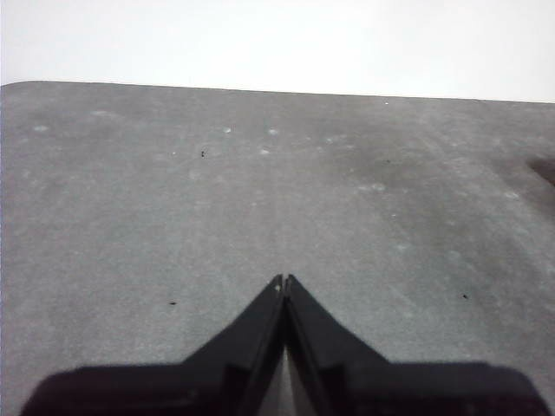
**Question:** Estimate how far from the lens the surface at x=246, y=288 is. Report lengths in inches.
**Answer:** 11.5 inches

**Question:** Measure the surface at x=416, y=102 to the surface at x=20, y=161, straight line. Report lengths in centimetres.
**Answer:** 62.7 centimetres

